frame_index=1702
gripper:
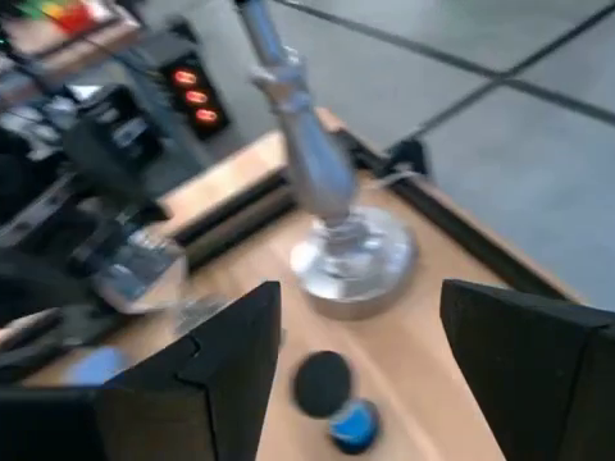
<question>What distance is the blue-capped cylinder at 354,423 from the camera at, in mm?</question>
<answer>333</answer>
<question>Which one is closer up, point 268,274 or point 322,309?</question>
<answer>point 322,309</answer>
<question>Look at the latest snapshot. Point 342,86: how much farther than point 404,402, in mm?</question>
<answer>2129</answer>
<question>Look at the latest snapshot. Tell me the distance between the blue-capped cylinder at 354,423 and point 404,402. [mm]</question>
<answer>48</answer>
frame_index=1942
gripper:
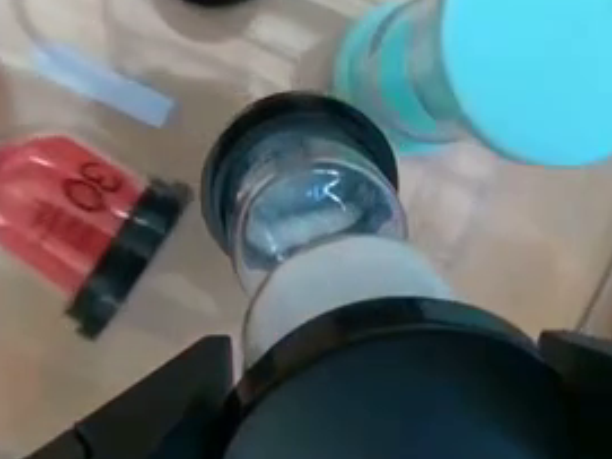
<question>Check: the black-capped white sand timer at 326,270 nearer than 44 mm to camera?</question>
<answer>No</answer>
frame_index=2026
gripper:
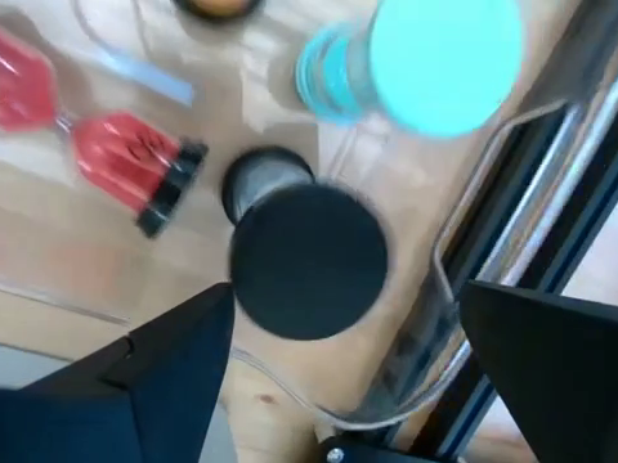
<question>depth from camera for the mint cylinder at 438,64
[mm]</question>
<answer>105</answer>
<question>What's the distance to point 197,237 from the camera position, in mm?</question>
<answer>209</answer>
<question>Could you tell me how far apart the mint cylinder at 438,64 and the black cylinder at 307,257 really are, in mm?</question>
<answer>62</answer>
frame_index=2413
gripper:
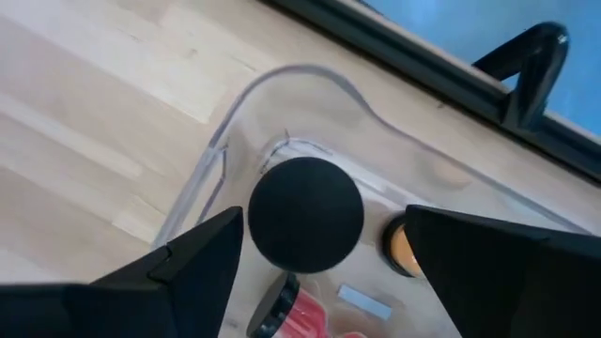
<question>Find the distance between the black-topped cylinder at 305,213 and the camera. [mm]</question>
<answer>116</answer>
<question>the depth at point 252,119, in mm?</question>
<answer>221</answer>
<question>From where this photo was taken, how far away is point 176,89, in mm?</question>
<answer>219</answer>
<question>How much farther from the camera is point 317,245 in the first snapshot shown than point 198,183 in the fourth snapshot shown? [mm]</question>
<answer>228</answer>
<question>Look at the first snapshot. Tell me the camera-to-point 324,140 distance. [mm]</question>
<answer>335</answer>
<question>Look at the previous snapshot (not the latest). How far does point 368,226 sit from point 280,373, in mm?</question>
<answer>151</answer>
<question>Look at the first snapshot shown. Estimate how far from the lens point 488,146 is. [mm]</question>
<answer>1722</answer>
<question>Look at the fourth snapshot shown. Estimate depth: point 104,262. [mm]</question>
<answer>211</answer>
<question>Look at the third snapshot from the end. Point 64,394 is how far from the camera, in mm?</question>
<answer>215</answer>
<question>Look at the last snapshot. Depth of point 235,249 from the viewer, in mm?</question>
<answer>96</answer>
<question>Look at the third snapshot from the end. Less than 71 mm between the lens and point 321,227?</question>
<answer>No</answer>
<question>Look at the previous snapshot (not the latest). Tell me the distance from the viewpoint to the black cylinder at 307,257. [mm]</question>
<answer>119</answer>
